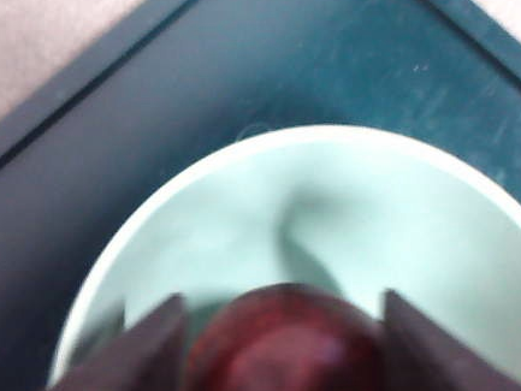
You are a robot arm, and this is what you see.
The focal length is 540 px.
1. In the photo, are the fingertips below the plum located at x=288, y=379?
No.
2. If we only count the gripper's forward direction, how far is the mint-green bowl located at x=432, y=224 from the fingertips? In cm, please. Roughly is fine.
~2 cm.
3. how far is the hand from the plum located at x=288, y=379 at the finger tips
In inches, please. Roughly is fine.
~1 in.
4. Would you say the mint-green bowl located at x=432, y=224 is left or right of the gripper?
Right.
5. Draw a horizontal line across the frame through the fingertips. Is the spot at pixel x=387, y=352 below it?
Yes.
